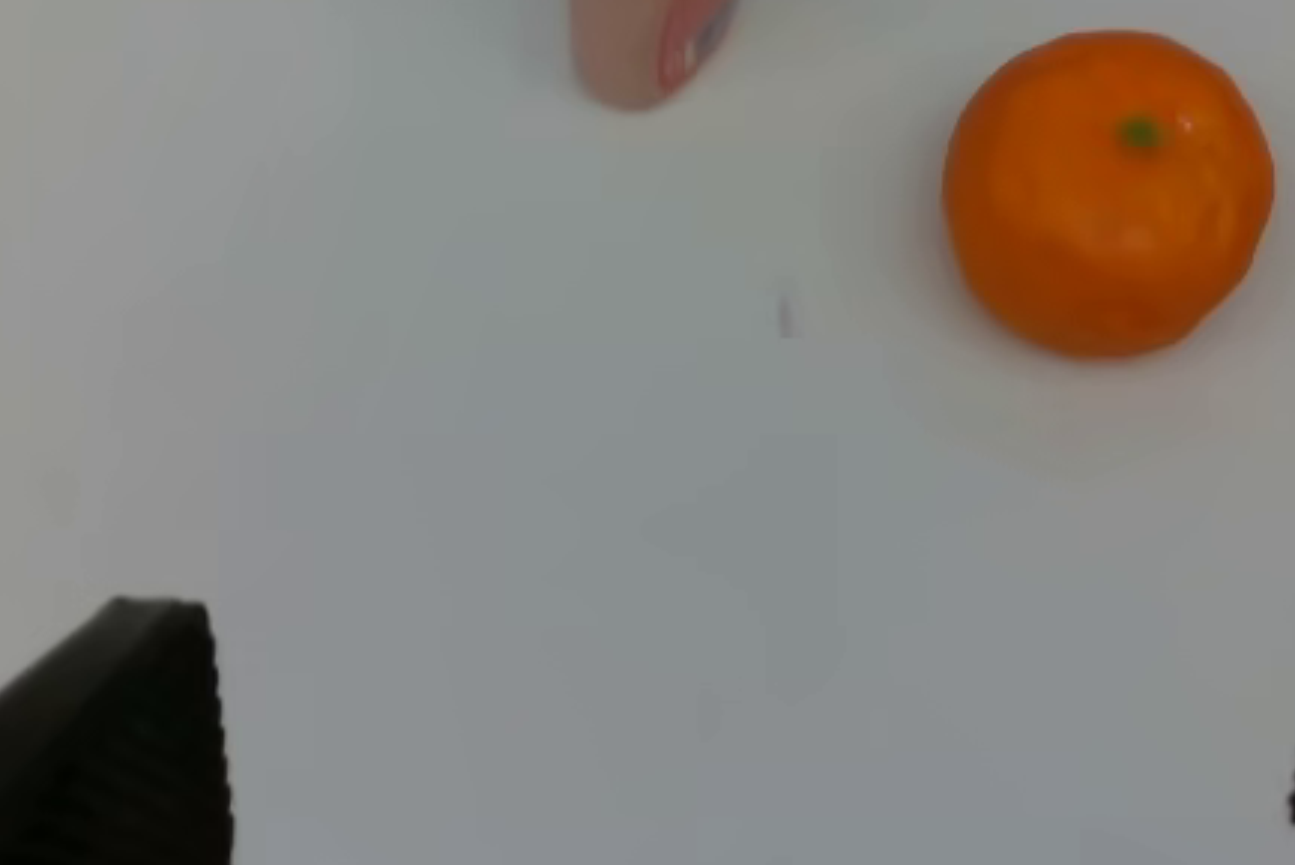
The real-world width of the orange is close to 7 cm.
